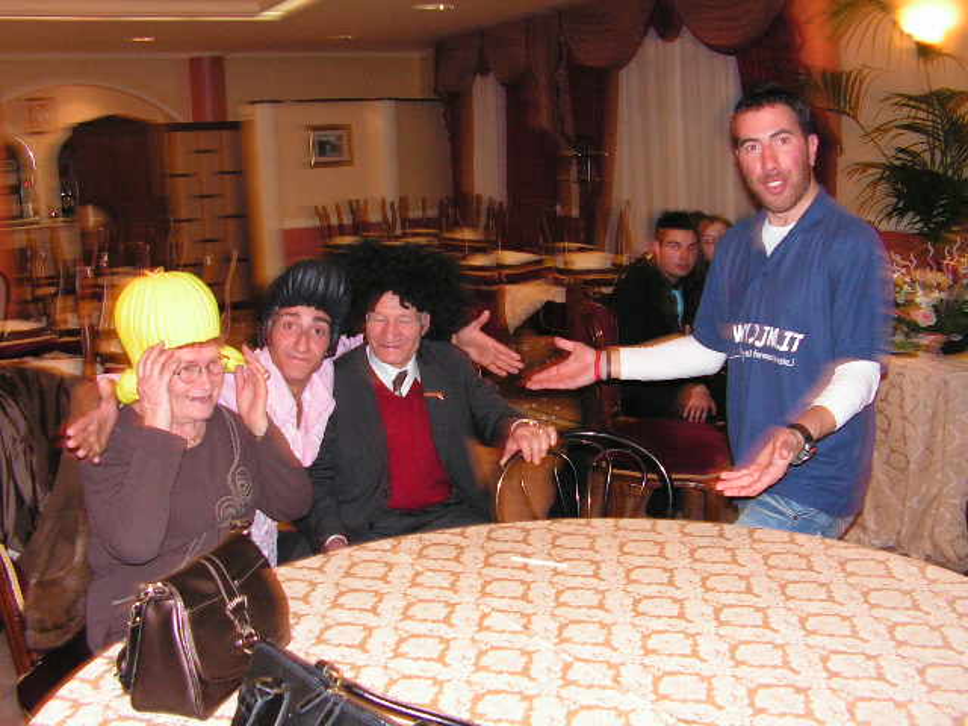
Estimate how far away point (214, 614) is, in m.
1.444
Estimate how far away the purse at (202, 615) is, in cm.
151.4
